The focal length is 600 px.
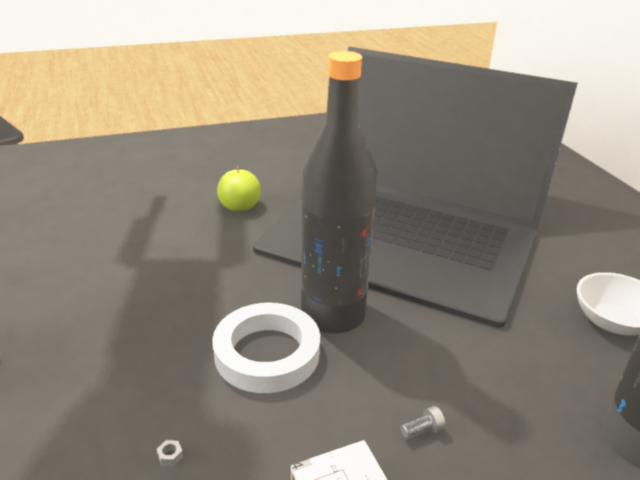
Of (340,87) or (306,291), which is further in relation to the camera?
(306,291)

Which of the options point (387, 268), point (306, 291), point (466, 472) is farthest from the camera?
point (387, 268)

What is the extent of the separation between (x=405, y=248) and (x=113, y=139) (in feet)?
1.99

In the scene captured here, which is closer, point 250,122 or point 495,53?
point 250,122

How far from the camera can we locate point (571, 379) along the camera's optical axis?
0.63 metres

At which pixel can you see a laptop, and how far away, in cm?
[450, 180], 89.3 cm

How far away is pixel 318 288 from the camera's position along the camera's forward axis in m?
0.65

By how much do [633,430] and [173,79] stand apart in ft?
13.01

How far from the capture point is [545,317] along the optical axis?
71.3 cm

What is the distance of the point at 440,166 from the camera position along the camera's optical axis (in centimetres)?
89.6

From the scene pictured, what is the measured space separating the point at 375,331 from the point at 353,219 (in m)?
0.15

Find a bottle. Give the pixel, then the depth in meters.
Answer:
(338,207), 0.591 meters

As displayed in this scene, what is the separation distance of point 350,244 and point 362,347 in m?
0.12

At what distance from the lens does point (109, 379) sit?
615 millimetres

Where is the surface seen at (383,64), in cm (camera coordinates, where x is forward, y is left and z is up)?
(91.0, -9.6, 26.5)

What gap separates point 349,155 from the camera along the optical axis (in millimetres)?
574

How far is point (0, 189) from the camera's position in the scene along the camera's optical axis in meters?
0.94

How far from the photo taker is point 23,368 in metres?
0.62

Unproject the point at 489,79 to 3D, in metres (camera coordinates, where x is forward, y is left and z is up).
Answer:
(0.854, -0.240, 0.227)
